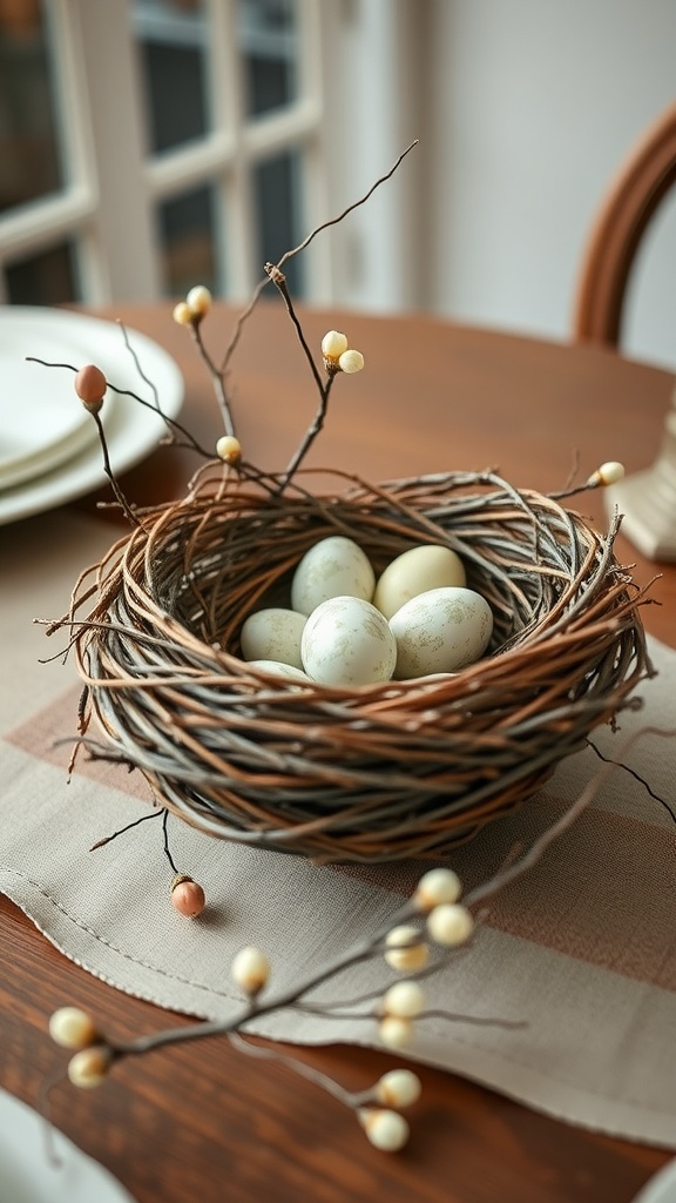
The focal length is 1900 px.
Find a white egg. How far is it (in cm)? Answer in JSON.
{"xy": [440, 632], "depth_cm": 86.2}
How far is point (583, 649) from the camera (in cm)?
78.6
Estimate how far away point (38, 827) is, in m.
0.884
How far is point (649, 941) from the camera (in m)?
0.802
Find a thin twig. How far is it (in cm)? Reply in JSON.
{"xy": [302, 247], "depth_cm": 83.0}
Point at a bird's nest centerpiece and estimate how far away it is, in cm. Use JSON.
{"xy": [339, 730], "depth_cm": 74.1}
